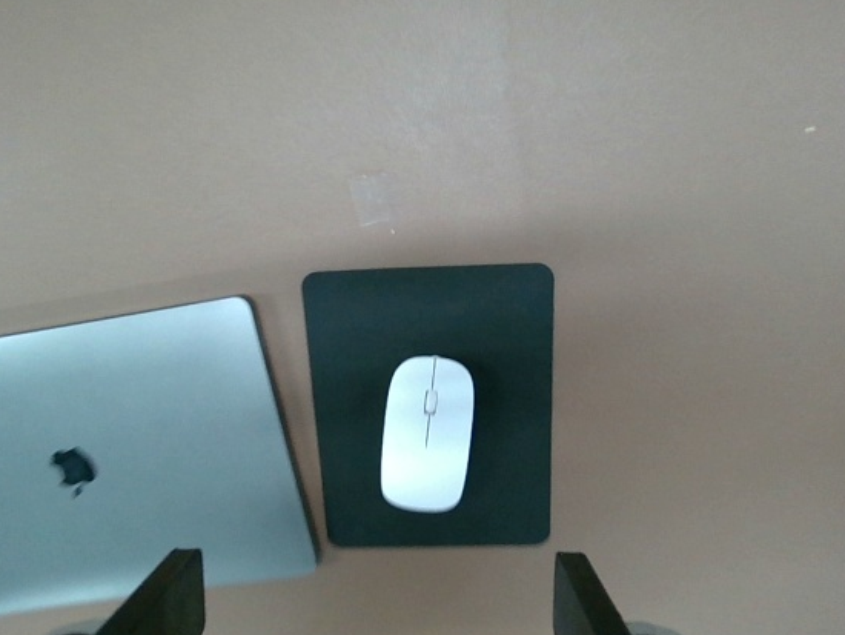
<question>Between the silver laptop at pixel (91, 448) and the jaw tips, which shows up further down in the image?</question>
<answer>The jaw tips</answer>
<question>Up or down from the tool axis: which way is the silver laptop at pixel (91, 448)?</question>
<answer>Down</answer>
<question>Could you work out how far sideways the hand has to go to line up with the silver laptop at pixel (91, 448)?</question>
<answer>21.8 cm to the left</answer>
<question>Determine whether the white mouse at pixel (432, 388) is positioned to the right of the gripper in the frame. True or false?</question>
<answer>True</answer>
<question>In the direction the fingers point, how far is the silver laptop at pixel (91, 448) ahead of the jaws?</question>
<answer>24.6 cm</answer>
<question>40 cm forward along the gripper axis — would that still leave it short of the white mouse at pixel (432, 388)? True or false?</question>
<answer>False</answer>
